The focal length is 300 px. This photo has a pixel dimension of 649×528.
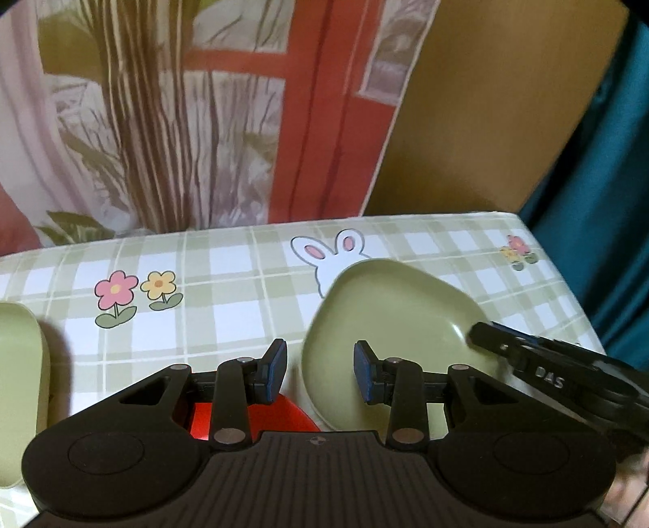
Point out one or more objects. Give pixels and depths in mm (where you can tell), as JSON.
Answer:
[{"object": "green heart-shaped plate", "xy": [389, 308]}, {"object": "printed wall hanging", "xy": [162, 121], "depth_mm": 209}, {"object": "red bowl", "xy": [292, 414]}]

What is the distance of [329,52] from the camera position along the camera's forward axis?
195mm

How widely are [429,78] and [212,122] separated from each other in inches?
8.27

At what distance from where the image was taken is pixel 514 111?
0.28m

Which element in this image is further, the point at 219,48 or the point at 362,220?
the point at 362,220

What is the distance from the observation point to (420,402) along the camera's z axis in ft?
0.23

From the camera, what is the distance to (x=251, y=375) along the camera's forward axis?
95 millimetres

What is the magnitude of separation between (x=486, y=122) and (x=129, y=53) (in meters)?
0.38

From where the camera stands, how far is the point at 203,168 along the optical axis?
0.864 feet

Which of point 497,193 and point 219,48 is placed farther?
point 497,193

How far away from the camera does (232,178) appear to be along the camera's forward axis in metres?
0.28

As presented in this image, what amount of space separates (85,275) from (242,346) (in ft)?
0.55

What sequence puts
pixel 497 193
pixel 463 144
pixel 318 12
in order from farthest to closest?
pixel 497 193 > pixel 463 144 > pixel 318 12

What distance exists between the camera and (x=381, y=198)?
1.175 feet

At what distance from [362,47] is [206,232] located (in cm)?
22.8

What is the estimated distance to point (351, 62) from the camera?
0.21 meters

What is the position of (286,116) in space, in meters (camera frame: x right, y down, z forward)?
(-0.028, -0.133, 0.236)

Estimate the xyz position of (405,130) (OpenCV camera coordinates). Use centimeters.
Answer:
(9.2, -14.9, 28.6)
